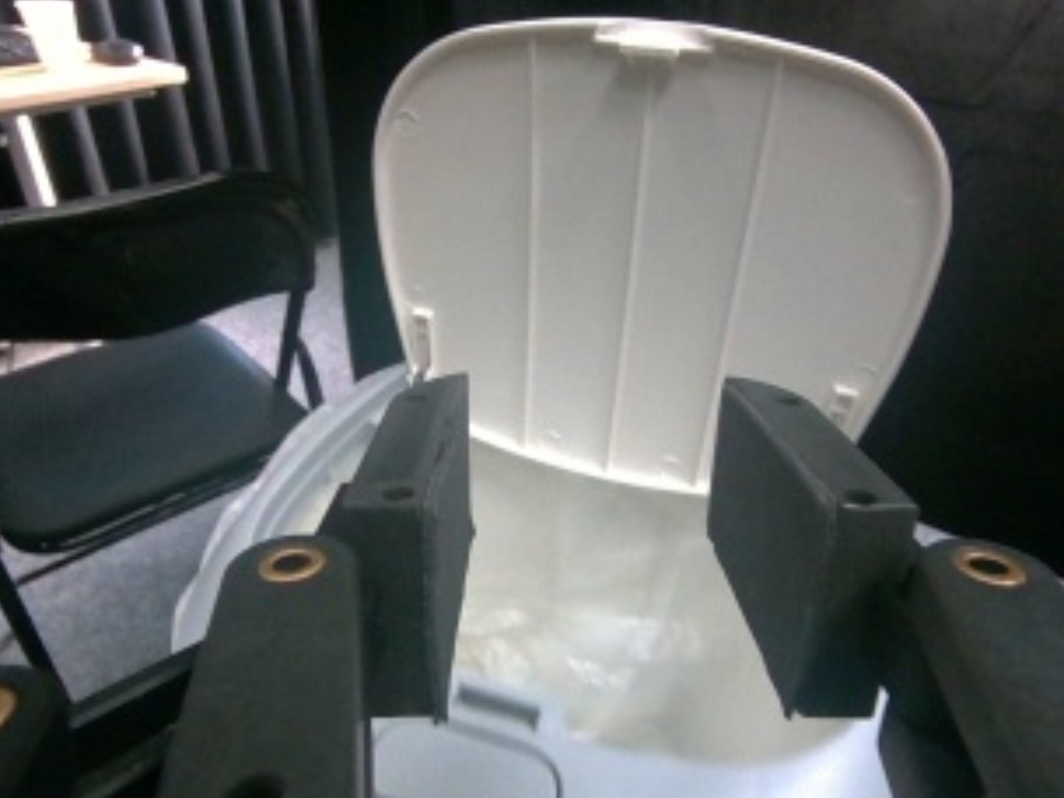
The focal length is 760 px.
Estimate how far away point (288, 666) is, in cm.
6.0
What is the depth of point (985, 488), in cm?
114.6
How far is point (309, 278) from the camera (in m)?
0.87
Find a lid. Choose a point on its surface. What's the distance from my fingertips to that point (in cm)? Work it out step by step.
Where the fingertips would meet: at (589, 468), depth ≈ 11.4 cm
Lid: at (663, 183), depth ≈ 21.8 cm
Ahead = object depth - fingertip depth = 21.8 - 11.4 = 10.4 cm
Right of the fingertips ≈ 3.0 cm
Down from the fingertips ≈ -7.5 cm
Straight-line distance = sqrt(ahead^2 + right^2 + down^2) = sqrt(10.4^2 + 3.0^2 + (-7.5)^2) = 13.2 cm
